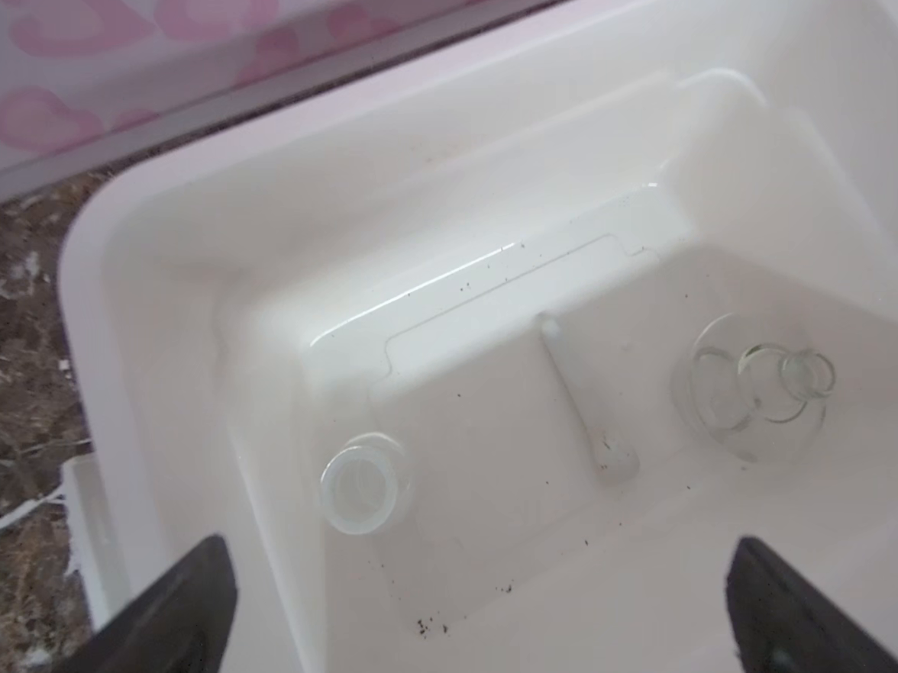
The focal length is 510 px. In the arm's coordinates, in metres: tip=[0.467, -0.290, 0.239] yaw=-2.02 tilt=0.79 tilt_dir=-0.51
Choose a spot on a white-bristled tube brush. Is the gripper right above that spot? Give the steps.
White-bristled tube brush: pixel (615, 456)
Where the gripper would land: (448, 493)
Gap right in the image ≈ 0.102 m
Gap up in the image ≈ 0.018 m
Image right, in the arm's axes = (cos(yaw), sin(yaw)) = (cos(-2.02), sin(-2.02)) = (-0.434, -0.901)
Image up, in the arm's axes = (-sin(yaw), cos(yaw)) = (0.901, -0.434)
Move = gap right × image right + gap up × image up = 0.102 × (-0.434, -0.901) + 0.018 × (0.901, -0.434) = (-0.028, -0.100) m
New position = tip + move = (0.467, -0.290) + (-0.028, -0.100) = (0.439, -0.390) m
Length of the move = √((-0.028)² + (-0.100)²) = 0.104 m
Lined up (within 0.02 m)? 0.104 ≥ 0.02, so no
